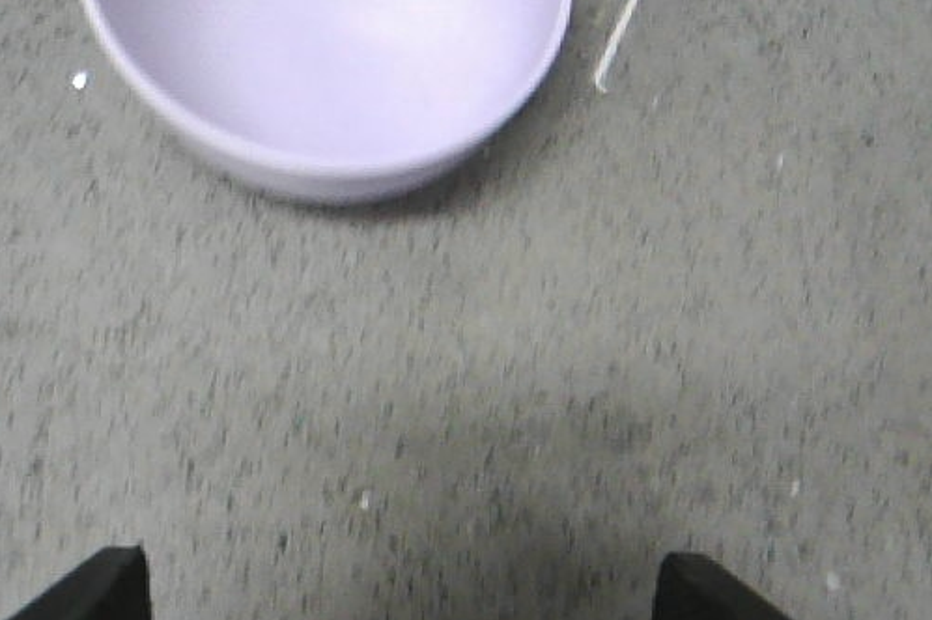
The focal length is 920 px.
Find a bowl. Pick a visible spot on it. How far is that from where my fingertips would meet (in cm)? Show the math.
Where the fingertips would meet: pixel (406, 617), depth ≈ 12.0 cm
Bowl: pixel (324, 84), depth ≈ 29.9 cm
Forward = object depth - fingertip depth = 29.9 - 12.0 = 17.9 cm
Right of the fingertips ≈ -2.6 cm
Down from the fingertips ≈ -12.7 cm
Straight-line distance = sqrt(forward^2 + right^2 + down^2) = sqrt(17.9^2 + (-2.6)^2 + (-12.7)^2) = 22.1 cm
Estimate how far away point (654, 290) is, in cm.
30.2
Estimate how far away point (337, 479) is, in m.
0.271
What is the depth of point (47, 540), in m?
0.256
